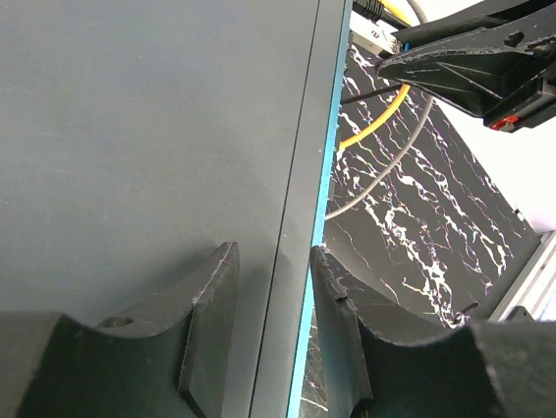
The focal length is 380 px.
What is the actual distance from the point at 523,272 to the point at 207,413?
773mm

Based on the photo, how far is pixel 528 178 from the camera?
74.6cm

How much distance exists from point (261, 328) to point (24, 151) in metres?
0.11

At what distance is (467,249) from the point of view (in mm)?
650

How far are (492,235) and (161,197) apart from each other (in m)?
0.69

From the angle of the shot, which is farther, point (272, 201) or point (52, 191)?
point (272, 201)

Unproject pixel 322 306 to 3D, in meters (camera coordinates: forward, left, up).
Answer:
(0.118, -0.014, -0.030)

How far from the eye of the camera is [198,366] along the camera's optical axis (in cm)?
8.1

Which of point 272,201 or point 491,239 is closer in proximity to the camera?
point 272,201

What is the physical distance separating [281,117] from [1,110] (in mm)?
112

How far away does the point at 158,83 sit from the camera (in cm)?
16.4

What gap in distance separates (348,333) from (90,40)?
0.505 ft

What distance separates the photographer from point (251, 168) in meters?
0.17

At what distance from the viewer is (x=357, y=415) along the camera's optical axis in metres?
0.07

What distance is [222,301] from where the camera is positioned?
0.367ft

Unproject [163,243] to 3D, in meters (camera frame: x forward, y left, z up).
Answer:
(0.149, 0.045, -0.013)

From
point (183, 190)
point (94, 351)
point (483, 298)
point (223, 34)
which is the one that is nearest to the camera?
point (94, 351)

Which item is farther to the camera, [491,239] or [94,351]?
[491,239]

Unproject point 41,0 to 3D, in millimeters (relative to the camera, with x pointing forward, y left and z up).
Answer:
(153, 96, 85)

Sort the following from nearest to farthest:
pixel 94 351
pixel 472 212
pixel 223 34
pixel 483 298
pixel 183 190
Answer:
pixel 94 351 < pixel 183 190 < pixel 223 34 < pixel 483 298 < pixel 472 212

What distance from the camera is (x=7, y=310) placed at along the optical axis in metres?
0.13

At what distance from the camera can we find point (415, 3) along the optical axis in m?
0.29

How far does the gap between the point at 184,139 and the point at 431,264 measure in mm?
545
